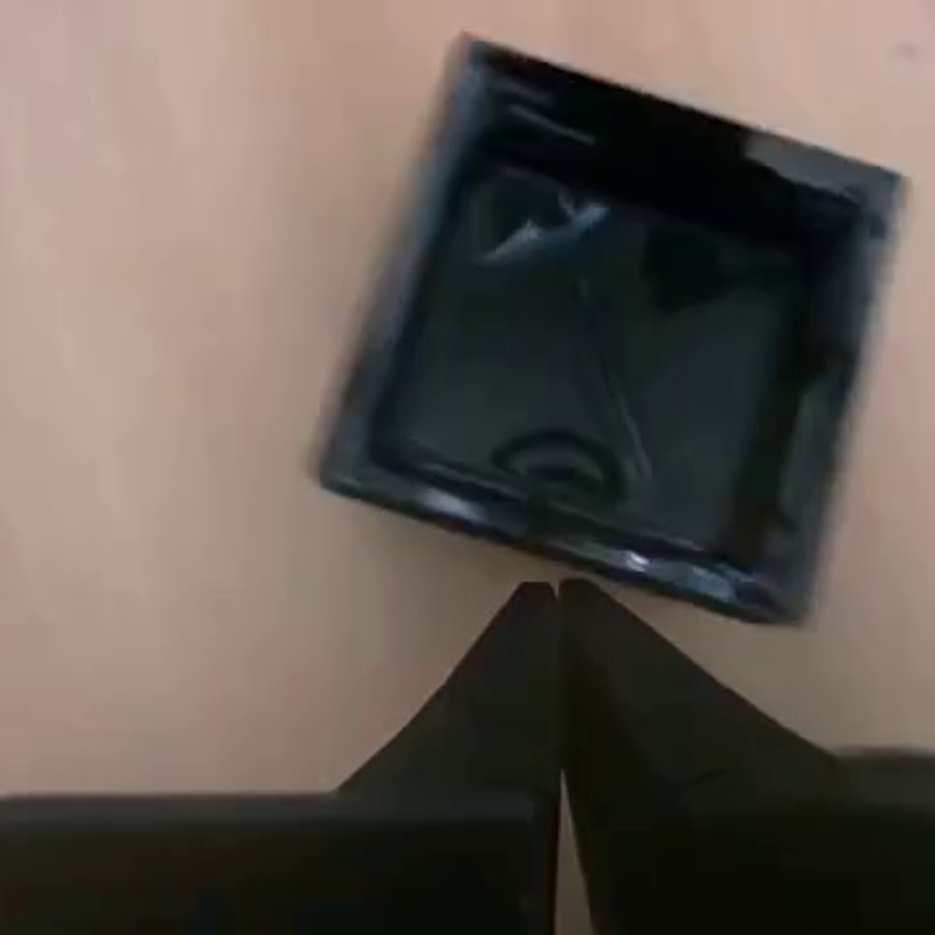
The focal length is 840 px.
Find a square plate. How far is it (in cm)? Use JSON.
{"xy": [616, 364], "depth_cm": 11.3}
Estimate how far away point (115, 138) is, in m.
0.133
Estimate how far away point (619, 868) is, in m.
0.075
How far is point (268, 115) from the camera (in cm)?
13.5
